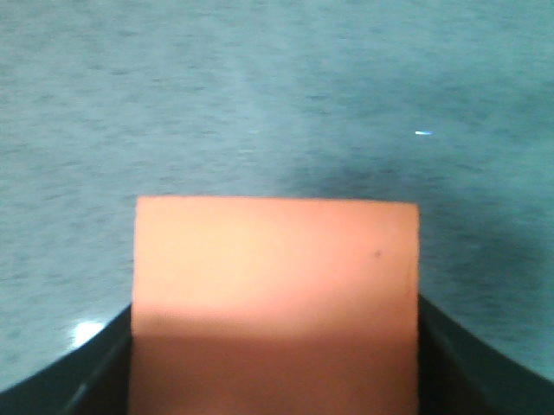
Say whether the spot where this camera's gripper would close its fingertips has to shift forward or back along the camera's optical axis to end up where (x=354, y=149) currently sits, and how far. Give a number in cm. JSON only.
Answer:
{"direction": "forward", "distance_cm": 11.1}

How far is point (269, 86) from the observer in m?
0.236

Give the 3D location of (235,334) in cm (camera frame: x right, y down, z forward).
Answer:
(-0.8, 2.7, 8.6)

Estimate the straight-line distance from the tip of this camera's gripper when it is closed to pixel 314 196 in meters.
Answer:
0.116

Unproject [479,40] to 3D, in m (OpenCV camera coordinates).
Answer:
(0.109, -0.083, 0.228)

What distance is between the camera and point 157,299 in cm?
8.8

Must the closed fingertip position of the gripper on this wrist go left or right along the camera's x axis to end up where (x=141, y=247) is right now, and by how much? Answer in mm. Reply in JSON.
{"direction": "left", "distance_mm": 31}

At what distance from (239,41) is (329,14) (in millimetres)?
52

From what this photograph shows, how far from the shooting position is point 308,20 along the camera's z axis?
238 mm

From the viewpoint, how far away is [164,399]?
2.55 inches

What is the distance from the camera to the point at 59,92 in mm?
247

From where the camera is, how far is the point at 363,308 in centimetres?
8.6

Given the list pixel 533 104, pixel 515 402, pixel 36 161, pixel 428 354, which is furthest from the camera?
pixel 36 161

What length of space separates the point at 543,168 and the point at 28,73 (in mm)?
286

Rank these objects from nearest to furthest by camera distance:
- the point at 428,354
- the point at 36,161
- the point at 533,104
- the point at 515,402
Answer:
the point at 515,402 → the point at 428,354 → the point at 533,104 → the point at 36,161

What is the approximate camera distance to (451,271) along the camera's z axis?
0.705ft

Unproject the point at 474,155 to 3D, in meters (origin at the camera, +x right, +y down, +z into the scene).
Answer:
(0.103, -0.022, 0.221)

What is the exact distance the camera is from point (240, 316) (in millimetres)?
86

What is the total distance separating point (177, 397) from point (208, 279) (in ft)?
0.085

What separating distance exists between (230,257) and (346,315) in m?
0.027

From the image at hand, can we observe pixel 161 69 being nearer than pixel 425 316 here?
No

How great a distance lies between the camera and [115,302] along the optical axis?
22.8cm

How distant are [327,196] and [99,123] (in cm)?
13.5

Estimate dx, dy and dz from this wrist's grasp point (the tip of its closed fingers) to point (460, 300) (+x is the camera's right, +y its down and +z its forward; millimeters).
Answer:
(90, 19, 96)

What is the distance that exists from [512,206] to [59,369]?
0.701ft

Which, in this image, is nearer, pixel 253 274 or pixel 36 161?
pixel 253 274

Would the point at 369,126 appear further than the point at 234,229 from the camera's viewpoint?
Yes
